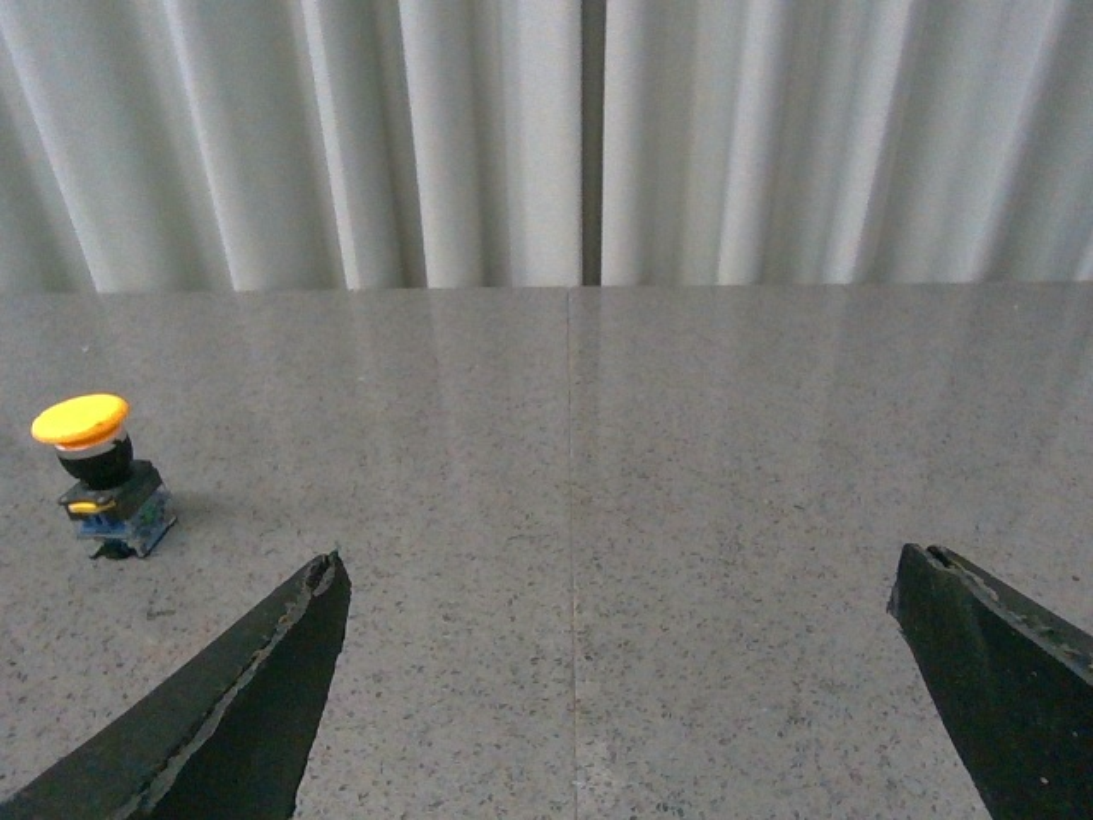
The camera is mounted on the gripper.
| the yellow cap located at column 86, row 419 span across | 3.7 centimeters |
